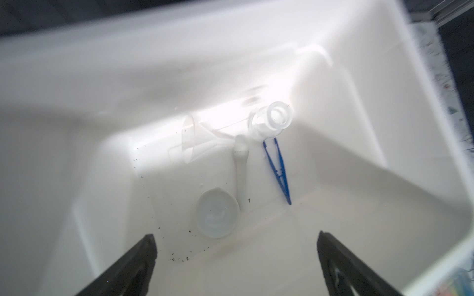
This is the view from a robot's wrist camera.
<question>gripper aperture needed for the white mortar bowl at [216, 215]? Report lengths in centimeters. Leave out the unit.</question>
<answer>6.8</answer>
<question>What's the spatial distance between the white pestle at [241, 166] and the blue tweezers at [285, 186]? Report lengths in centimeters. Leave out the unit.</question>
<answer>8.3</answer>
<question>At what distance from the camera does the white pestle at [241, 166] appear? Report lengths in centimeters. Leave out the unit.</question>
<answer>27.3</answer>
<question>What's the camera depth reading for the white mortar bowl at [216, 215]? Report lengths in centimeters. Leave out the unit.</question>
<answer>25.9</answer>
